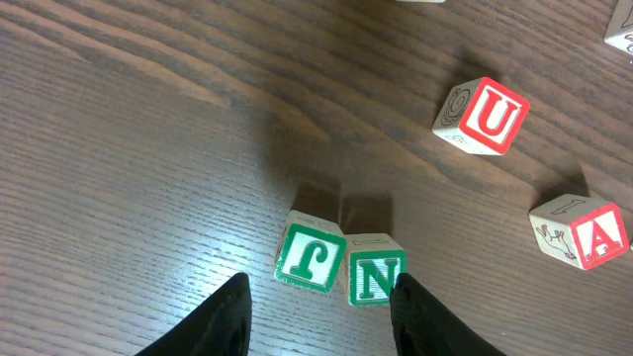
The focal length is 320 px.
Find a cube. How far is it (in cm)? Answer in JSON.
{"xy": [313, 243], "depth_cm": 15.7}
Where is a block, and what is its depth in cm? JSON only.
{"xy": [485, 112], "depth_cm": 16.0}
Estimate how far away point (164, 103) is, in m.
0.17
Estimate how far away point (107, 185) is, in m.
0.17
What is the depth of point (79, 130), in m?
0.17
